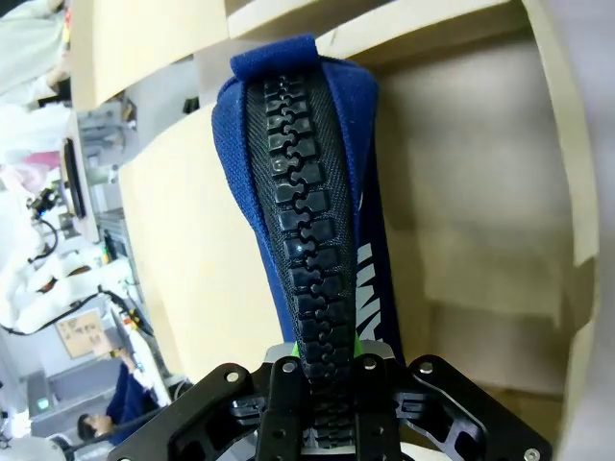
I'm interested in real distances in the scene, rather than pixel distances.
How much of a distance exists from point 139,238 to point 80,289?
4.652 feet

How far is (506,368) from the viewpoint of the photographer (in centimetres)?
21.0

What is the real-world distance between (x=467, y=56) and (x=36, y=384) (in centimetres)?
601.2

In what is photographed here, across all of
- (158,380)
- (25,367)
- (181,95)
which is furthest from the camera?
(25,367)

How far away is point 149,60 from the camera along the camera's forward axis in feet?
0.738

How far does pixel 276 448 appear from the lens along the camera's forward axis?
7.9 cm

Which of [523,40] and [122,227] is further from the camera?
[122,227]

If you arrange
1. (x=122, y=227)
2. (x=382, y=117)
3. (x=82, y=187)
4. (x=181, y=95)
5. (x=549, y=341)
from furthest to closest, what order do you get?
(x=181, y=95) → (x=122, y=227) → (x=82, y=187) → (x=382, y=117) → (x=549, y=341)

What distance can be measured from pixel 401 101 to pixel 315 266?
6.65 inches

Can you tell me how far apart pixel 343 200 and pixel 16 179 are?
4150mm

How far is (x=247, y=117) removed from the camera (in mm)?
94

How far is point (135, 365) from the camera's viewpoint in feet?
6.737

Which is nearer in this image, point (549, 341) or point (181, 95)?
point (549, 341)

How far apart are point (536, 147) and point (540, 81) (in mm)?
38

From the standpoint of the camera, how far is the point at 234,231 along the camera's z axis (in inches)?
9.63

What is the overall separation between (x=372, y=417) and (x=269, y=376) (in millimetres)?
37

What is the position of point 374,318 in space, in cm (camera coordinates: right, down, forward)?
(3.2, 3.8, 16.1)

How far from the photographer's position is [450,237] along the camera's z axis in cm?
22.1

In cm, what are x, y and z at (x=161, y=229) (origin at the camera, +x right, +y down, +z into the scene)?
(-13.3, -0.7, 30.4)

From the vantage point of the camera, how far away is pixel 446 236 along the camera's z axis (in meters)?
0.223

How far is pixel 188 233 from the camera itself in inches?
11.01

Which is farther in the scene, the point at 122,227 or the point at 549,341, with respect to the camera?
the point at 122,227

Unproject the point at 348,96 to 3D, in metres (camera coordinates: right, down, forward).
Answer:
(0.012, -0.040, 0.095)
